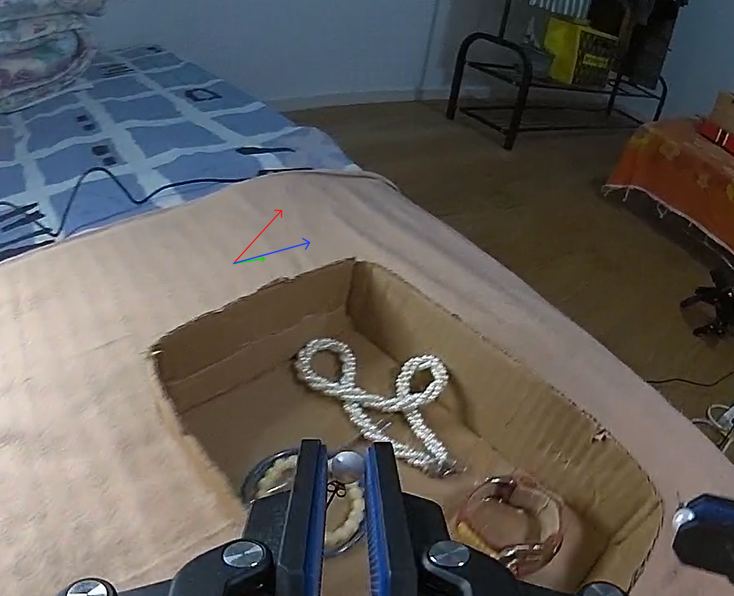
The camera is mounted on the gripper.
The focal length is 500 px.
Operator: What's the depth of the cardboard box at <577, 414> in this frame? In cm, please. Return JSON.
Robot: {"result_cm": 26.4}
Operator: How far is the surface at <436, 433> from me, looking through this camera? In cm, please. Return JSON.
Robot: {"result_cm": 31.2}
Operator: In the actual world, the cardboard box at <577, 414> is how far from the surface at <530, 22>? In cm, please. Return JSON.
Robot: {"result_cm": 231.8}
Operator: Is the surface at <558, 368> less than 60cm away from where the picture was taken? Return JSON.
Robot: {"result": true}
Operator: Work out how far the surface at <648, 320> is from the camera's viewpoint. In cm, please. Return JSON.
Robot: {"result_cm": 104.6}
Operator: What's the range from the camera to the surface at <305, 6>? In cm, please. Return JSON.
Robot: {"result_cm": 153.0}
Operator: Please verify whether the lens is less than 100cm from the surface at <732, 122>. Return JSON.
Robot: {"result": false}
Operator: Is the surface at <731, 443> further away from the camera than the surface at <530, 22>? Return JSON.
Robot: {"result": false}
